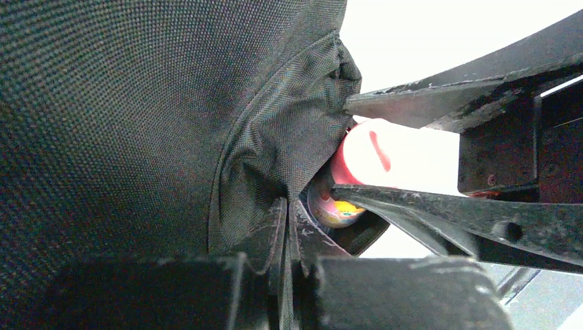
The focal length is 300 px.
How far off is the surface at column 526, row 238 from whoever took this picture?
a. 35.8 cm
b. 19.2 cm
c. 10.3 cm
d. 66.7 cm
c
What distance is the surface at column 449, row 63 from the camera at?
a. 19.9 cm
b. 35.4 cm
b
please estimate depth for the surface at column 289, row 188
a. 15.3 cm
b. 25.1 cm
a
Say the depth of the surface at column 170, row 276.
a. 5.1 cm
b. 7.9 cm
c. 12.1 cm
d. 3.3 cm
d
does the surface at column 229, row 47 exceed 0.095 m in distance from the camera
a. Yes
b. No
a
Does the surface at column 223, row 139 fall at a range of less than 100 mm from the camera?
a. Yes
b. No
b
